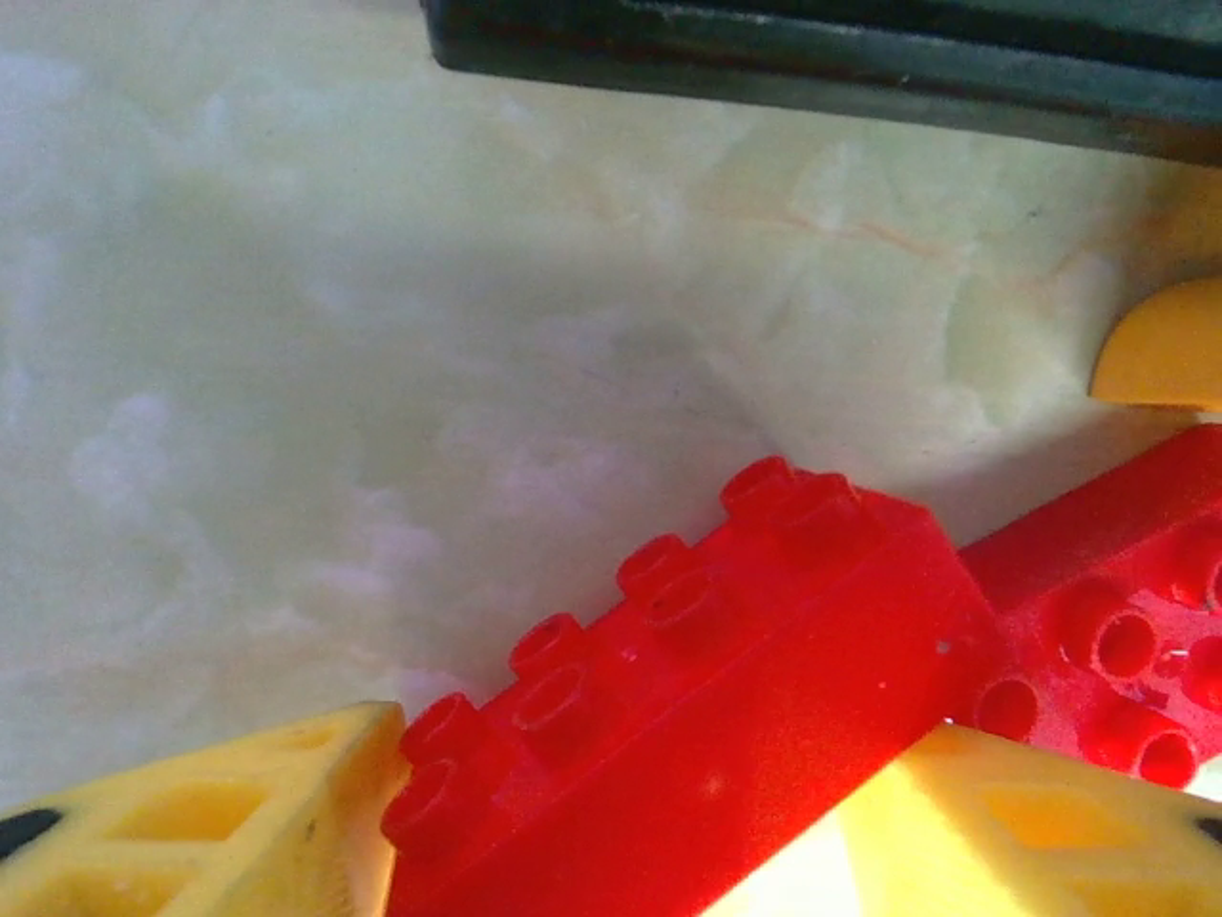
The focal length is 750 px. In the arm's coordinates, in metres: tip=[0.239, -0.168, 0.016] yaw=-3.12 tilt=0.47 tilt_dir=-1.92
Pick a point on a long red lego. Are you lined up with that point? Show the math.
Long red lego: at (669, 740)
Spot straight below the gripper: (619, 692)
Gap right in the picture: about 0.000 m
Gap up in the picture: about 0.004 m
Picture right, in the arm's axes = (cos(yaw), sin(yaw)) = (cos(-3.12), sin(-3.12)) = (-1.000, -0.022)
Picture up, in the arm's axes = (-sin(yaw), cos(yaw)) = (0.022, -1.000)
Move = gap right * picture right + gap up * picture up = 0.000 * (-1.000, -0.022) + 0.004 * (0.022, -1.000) = (0.000, -0.004) m
New position = tip + move = (0.239, -0.168) + (0.000, -0.004) = (0.239, -0.172) m
Length of the move = sqrt(0.000^2 + (-0.004)^2) = 0.004 m
Lined up (within 0.02 m)? 0.004 < 0.02, so yes
